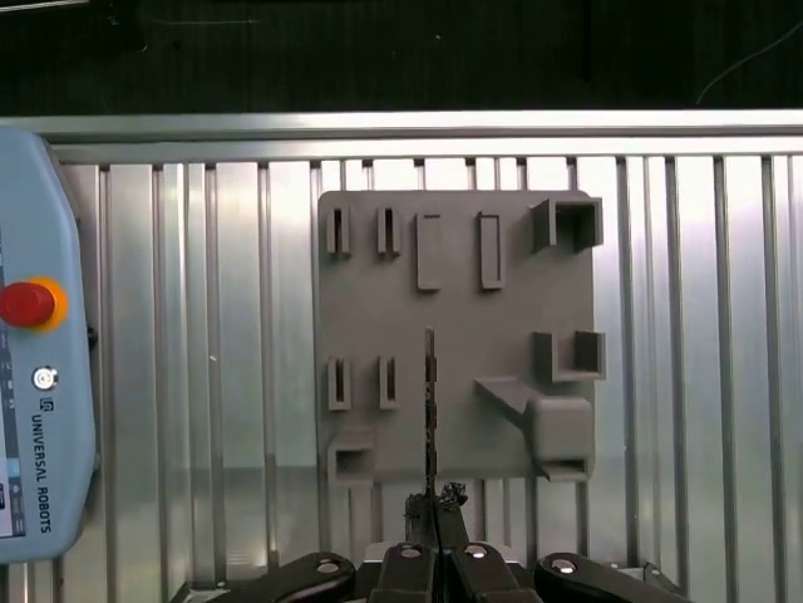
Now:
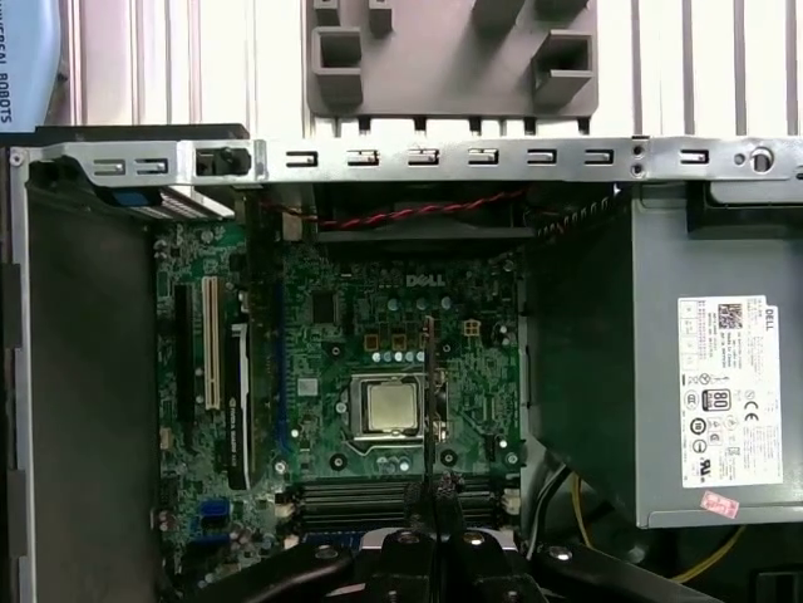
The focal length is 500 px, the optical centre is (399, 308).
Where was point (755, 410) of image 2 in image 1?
out of view
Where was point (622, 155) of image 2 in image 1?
out of view
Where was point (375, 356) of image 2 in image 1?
out of view
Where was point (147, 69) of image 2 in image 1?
[171, 439]
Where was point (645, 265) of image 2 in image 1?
out of view
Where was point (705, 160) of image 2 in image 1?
out of view
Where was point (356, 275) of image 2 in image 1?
out of view
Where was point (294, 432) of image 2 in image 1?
out of view
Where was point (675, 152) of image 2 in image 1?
out of view
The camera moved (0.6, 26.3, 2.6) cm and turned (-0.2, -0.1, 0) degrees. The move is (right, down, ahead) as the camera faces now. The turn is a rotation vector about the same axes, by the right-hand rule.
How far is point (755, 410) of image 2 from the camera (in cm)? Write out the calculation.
Same point in image 1: out of view, so can't triangulate
Depth ≈ 20.2 cm
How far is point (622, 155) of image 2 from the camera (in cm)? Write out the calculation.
Same point in image 1: out of view, so can't triangulate
Depth ≈ 18.5 cm
